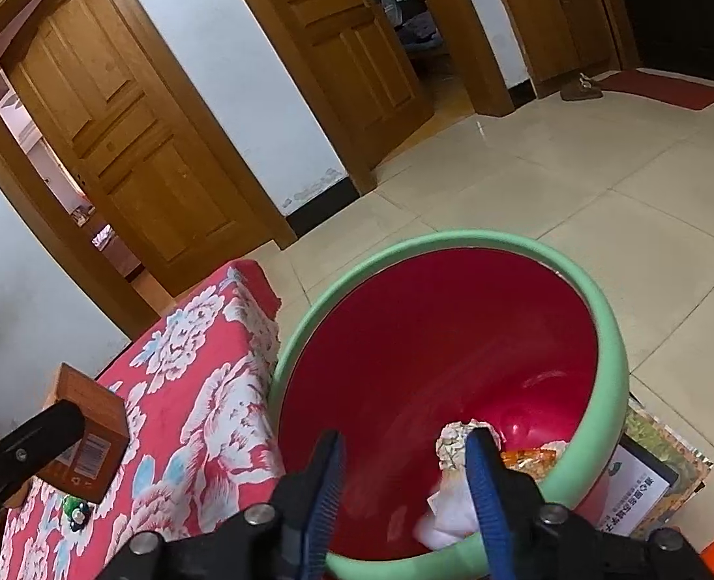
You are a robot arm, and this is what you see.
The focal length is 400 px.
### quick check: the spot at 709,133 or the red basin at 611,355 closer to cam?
red basin at 611,355

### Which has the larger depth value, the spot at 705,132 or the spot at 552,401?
spot at 705,132

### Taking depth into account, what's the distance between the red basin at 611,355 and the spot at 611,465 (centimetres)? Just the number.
25.8

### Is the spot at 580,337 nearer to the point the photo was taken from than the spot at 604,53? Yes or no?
Yes

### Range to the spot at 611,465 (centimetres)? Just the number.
31.4

